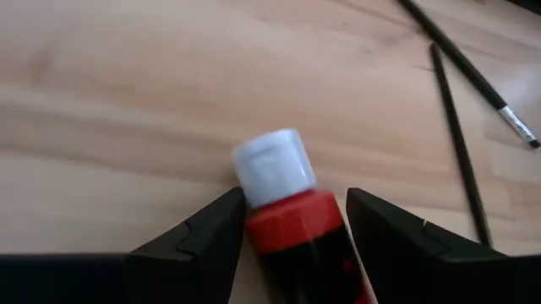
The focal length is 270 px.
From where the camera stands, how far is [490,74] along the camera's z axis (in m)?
0.199

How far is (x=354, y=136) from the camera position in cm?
14.1

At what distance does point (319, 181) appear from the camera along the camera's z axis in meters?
0.127

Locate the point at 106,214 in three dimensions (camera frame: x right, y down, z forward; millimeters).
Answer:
(-58, 21, 95)

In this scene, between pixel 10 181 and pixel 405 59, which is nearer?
pixel 10 181

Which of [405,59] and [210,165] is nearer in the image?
[210,165]

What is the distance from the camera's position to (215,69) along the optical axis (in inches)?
4.87

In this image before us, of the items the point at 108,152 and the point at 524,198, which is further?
the point at 524,198

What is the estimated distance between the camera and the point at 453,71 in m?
0.184

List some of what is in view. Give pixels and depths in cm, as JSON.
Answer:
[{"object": "white cap", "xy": [270, 165], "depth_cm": 9.6}, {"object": "red paint bottle", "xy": [291, 221], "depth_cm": 9.0}]

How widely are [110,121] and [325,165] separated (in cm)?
9.2

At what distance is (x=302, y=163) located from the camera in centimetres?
9.9

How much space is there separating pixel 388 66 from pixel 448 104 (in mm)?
47

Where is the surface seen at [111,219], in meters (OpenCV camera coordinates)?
(-0.057, 0.023, 0.095)

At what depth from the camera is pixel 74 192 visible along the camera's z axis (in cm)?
9.3

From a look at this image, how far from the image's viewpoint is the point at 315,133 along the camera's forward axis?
133mm

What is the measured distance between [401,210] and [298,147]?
0.040 meters
